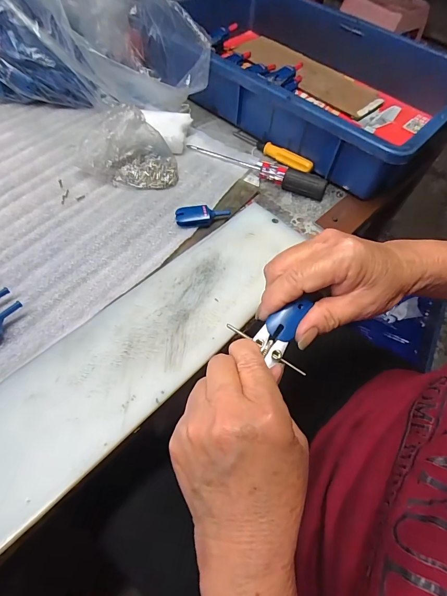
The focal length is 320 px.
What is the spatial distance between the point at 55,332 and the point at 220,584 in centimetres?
20.6

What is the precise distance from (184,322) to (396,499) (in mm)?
183

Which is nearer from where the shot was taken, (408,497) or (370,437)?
(408,497)

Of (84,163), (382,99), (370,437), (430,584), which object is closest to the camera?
(430,584)

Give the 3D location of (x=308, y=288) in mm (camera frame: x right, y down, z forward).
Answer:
(53, -6, 201)

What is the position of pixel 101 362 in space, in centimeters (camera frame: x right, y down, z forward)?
(-9.4, 5.0, 24.8)

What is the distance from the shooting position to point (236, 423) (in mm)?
155

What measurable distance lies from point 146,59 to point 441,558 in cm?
58.2

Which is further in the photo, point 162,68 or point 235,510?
point 162,68

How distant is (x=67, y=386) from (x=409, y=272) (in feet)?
0.834

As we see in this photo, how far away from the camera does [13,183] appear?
0.348 m

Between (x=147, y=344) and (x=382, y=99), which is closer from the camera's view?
(x=147, y=344)

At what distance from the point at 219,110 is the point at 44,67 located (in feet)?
0.723

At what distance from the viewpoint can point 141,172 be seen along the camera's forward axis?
36.9 centimetres

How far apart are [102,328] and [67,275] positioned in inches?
2.75

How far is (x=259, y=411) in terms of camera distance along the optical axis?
0.514 ft

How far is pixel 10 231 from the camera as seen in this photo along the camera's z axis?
316mm

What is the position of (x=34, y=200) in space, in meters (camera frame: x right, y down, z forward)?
(-0.199, -0.102, 0.338)

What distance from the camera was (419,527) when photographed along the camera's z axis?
154 mm

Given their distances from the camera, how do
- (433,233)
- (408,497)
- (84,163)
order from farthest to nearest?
(433,233), (84,163), (408,497)

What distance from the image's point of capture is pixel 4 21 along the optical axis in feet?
1.224

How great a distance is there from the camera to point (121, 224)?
334 mm

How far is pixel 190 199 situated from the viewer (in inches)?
14.32
